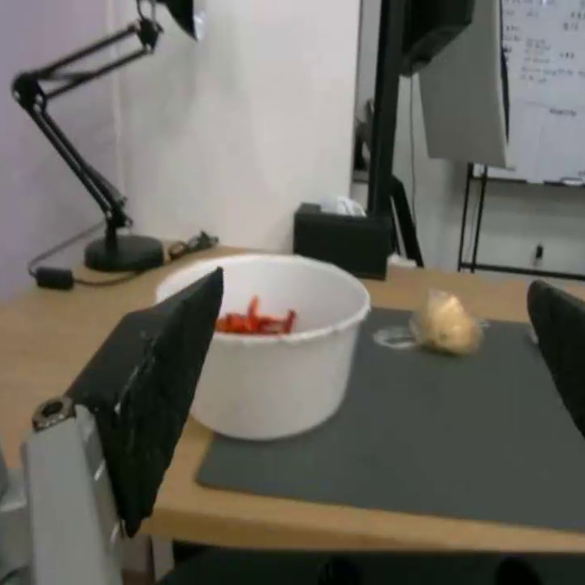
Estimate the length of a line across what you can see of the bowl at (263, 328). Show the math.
Physical size ~ 21.8 cm
Edges: (263, 255), (263, 439)
Size in the image = 439 - 255 = 184 px
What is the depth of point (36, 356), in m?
0.488
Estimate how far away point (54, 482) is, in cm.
6.3
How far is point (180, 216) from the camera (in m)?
0.936
